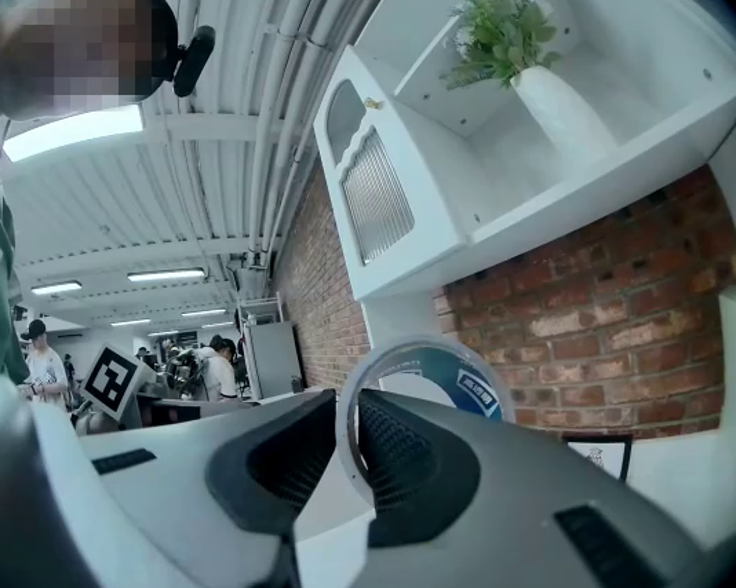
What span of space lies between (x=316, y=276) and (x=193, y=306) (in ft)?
10.673

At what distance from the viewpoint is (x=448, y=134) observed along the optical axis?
14.86 inches

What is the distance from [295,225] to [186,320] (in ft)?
10.108

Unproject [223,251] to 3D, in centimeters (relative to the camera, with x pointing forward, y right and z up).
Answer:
(246.1, -200.1, 60.0)

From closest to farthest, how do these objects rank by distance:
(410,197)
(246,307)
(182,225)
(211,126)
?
(410,197) < (211,126) < (182,225) < (246,307)

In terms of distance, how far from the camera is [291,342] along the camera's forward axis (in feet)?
7.671

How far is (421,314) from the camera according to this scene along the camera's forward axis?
0.582m

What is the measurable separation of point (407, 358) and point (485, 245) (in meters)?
0.232

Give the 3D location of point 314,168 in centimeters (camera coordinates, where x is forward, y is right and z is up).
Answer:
(150.1, -41.8, 102.9)

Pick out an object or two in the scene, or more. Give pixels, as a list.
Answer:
- roll [427, 371]

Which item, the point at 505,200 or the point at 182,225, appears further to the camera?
the point at 182,225

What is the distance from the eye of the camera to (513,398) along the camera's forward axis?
0.491 metres

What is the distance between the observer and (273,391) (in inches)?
80.81

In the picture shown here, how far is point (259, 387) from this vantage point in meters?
1.984

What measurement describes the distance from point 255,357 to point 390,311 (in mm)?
2106

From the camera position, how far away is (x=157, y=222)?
1644 mm

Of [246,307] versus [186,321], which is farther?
[186,321]

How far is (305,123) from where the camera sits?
1.133 m
